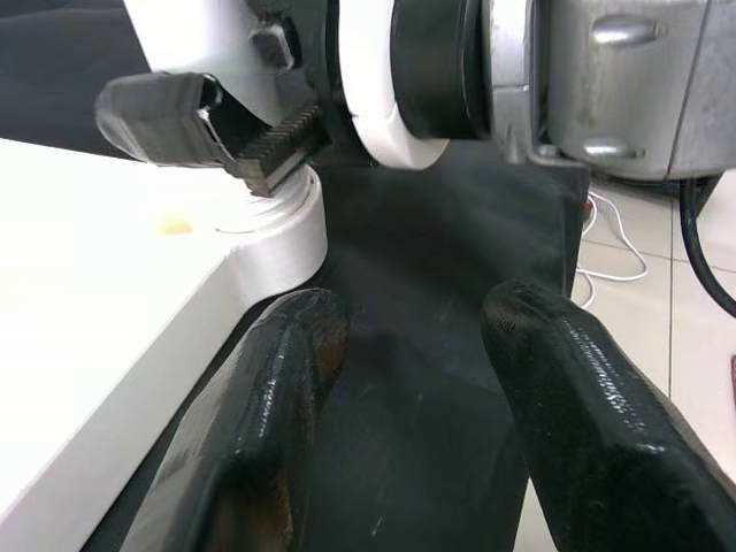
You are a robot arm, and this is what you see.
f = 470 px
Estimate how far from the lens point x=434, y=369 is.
6.5 in
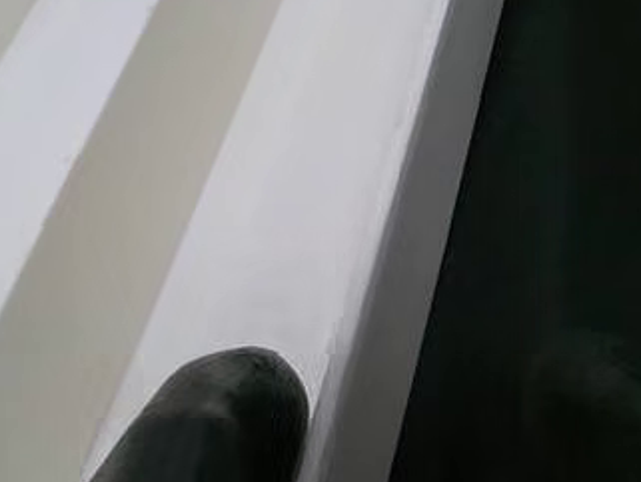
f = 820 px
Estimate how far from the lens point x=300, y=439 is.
3.4 in
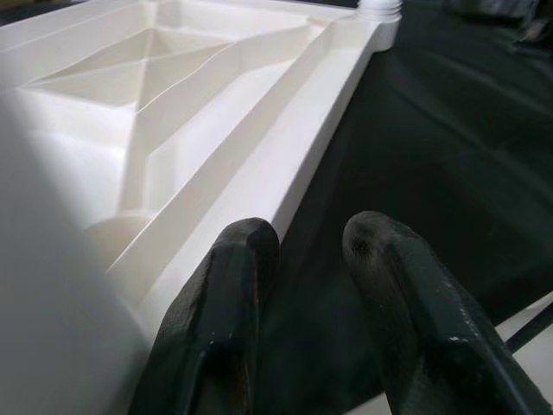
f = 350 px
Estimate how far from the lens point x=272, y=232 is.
3.8 in
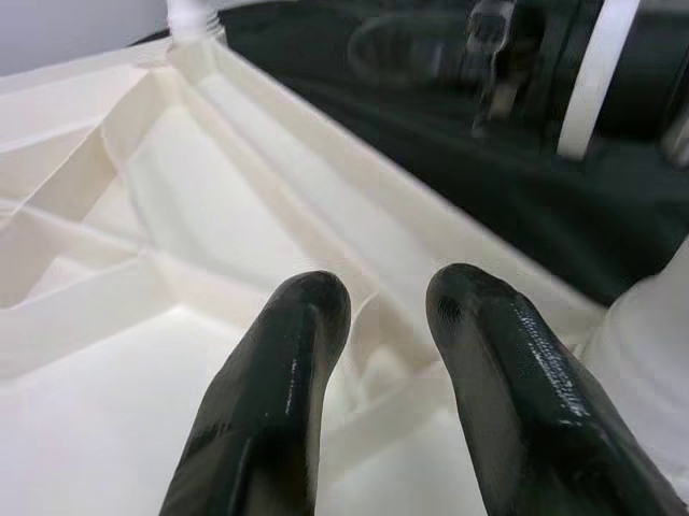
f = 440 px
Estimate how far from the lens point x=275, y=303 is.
3.2 in
